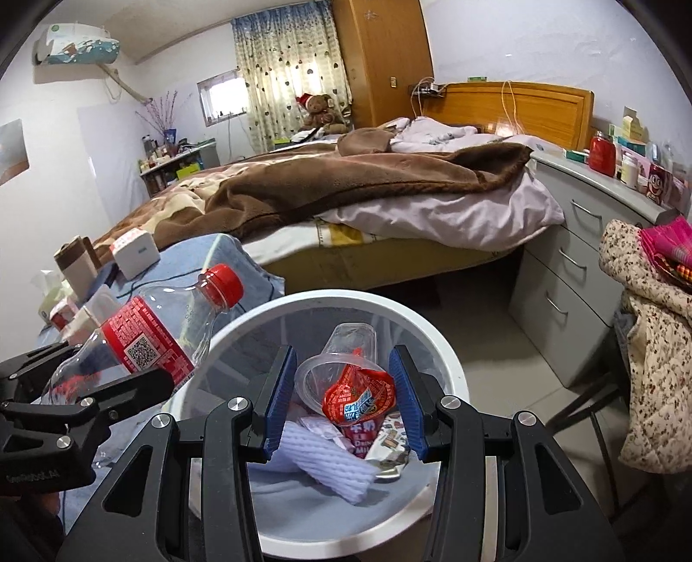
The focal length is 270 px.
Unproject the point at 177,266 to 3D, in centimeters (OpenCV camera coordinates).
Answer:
(-28.0, -3.7, 40.4)

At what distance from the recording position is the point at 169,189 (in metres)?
1.413

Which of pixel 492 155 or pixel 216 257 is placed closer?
pixel 216 257

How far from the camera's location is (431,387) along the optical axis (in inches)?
3.33

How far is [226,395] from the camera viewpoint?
0.241 metres

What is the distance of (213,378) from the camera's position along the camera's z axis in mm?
230

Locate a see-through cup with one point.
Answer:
(337, 372)

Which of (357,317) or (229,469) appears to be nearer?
(229,469)

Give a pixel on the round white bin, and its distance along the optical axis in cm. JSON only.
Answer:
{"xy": [437, 346], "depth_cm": 19.5}

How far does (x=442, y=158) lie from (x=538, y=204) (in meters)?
0.298

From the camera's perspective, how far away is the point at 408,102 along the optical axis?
5.189 ft

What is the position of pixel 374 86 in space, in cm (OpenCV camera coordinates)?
(25.4, -145.1, 150.9)

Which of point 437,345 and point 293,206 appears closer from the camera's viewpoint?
point 437,345

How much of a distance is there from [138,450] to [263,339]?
228 mm

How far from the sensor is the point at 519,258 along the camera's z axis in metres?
0.763

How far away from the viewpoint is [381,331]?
25.8 cm

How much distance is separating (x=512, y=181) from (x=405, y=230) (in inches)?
13.57

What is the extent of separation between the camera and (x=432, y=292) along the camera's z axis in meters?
0.959

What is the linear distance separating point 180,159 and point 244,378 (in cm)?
264.8
